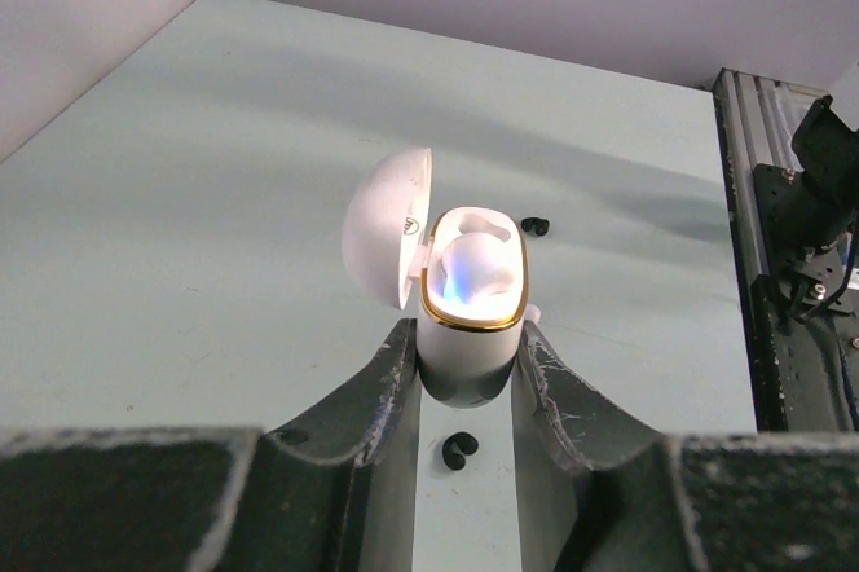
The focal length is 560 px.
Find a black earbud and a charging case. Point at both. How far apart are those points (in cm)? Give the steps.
Black earbud: pixel (461, 443), depth ≈ 39.0 cm
Charging case: pixel (465, 264), depth ≈ 11.1 cm
Gap in the image plane ≈ 12.7 cm
Depth gap = 39.0 - 11.1 = 27.9 cm
Distance = √(gap in the image plane² + depth gap²) = √(12.7² + 27.9²) = 30.7 cm
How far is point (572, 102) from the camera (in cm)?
69.2
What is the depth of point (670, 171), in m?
0.627
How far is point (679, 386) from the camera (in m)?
0.449
